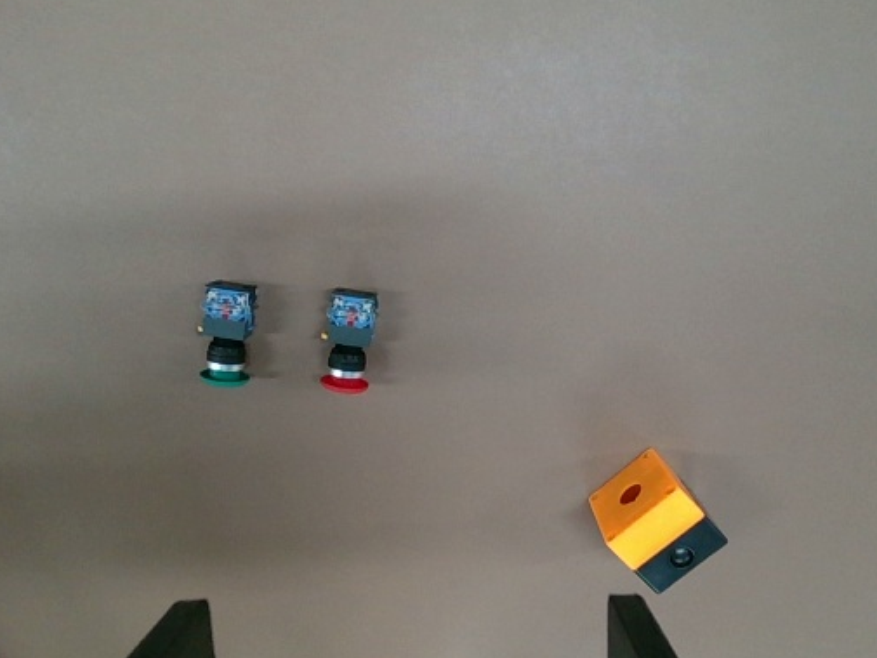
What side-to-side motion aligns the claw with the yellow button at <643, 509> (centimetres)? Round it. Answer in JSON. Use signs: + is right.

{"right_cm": 16}

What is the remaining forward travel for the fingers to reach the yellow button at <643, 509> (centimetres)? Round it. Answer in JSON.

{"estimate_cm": 35}

